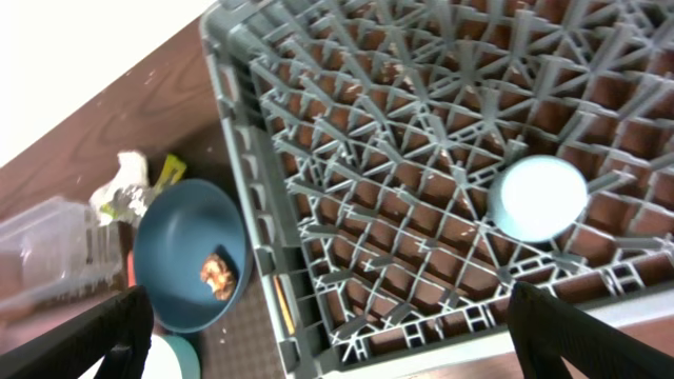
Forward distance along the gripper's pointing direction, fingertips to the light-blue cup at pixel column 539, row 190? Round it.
About 16 cm.
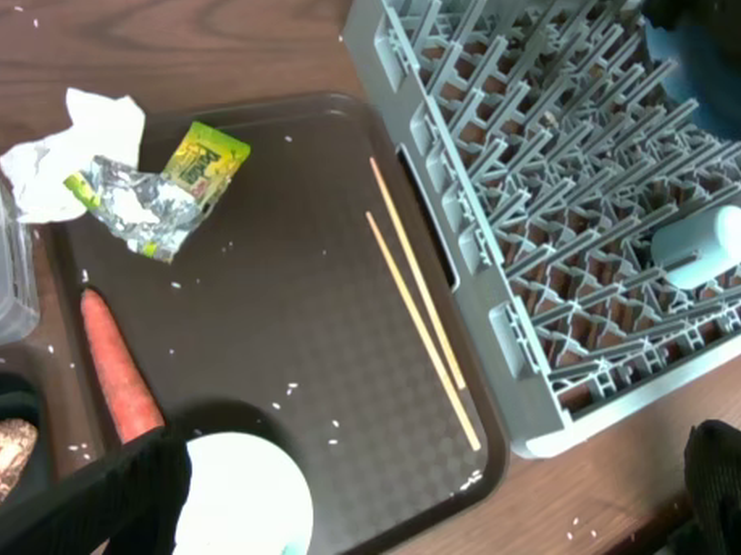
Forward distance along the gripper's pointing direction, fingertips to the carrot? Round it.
About 21 cm.
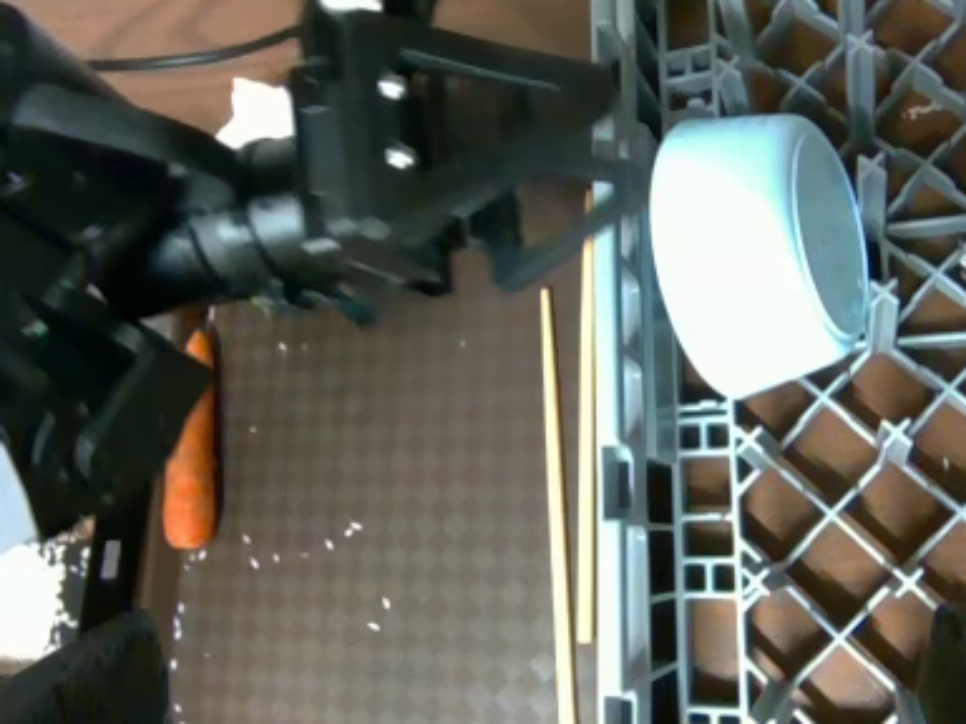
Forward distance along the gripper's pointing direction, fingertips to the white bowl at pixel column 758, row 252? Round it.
About 21 cm.
